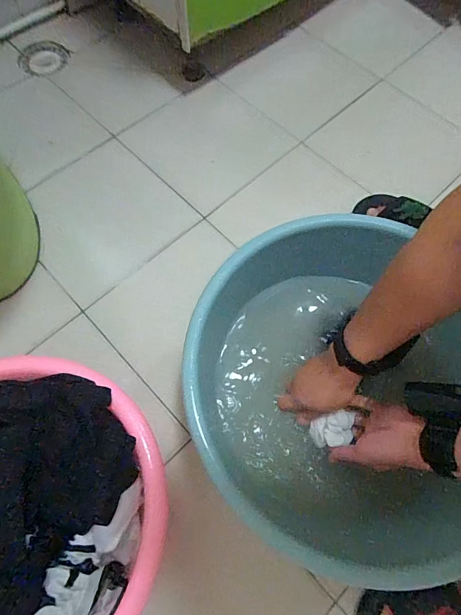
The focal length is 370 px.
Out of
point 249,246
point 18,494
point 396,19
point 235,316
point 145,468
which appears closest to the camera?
point 18,494

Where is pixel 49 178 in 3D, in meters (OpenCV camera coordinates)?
(-0.400, -0.285, 0.807)

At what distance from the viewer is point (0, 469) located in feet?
1.322

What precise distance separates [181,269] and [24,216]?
1.086 ft

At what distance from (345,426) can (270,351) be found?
0.517 ft

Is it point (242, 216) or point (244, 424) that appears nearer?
point (244, 424)

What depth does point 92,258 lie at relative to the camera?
960mm

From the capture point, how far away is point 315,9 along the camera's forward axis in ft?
3.192

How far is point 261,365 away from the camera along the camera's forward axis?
591 mm

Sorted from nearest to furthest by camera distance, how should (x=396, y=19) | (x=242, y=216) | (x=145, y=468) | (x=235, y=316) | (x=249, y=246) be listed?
(x=145, y=468) < (x=249, y=246) < (x=235, y=316) < (x=242, y=216) < (x=396, y=19)

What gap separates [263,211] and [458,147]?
0.486 m

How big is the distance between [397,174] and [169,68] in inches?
23.89

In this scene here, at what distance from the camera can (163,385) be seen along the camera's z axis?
0.622 meters

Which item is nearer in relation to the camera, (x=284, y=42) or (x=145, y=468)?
(x=145, y=468)

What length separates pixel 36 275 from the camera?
2.370 feet

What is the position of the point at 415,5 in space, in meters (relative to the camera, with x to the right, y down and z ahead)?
(0.527, -0.859, 1.039)

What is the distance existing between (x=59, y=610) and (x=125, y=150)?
807 mm

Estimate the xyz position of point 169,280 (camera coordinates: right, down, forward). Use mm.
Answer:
(-119, -52, 708)

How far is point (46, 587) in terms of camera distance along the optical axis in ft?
1.266

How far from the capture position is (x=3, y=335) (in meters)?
0.680

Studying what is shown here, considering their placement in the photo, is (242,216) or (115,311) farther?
(242,216)

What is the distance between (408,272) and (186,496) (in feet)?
1.551

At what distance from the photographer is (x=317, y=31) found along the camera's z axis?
3.379ft
